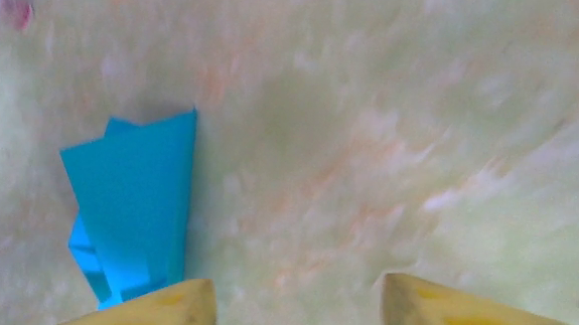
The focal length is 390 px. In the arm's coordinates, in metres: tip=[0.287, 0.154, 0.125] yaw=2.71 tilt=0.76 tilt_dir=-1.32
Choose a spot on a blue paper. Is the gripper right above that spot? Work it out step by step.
Blue paper: at (129, 176)
Where the gripper would land: (421, 240)
Gap right in the image ≈ -0.163 m
Gap up in the image ≈ 0.037 m
Image right, in the arm's axes = (cos(yaw), sin(yaw)) = (cos(2.71), sin(2.71)) = (-0.908, 0.418)
Image up, in the arm's axes = (-sin(yaw), cos(yaw)) = (-0.418, -0.908)
Move = gap right × image right + gap up × image up = -0.163 × (-0.908, 0.418) + 0.037 × (-0.418, -0.908) = (0.133, -0.102) m
Goal = tip + move = (0.287, 0.154) + (0.133, -0.102) = (0.420, 0.052) m
Distance to move = √(0.133² + (-0.102)²) = 0.168 m
Lined up (within 0.02 m)? 0.168 ≥ 0.02, so no
